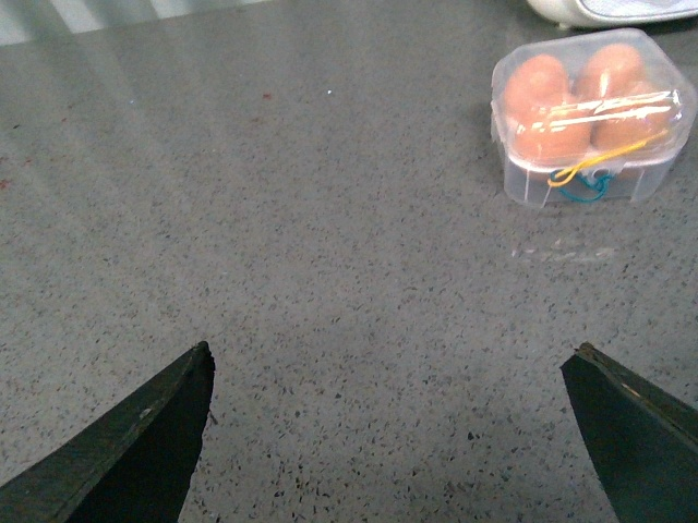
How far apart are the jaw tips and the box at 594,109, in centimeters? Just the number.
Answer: 22.1
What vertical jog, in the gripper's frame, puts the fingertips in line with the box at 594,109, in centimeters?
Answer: up: 2.5
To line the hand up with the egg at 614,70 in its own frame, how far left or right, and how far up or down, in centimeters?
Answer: right: 15.6 / up: 4.2
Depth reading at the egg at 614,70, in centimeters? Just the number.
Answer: 26.6
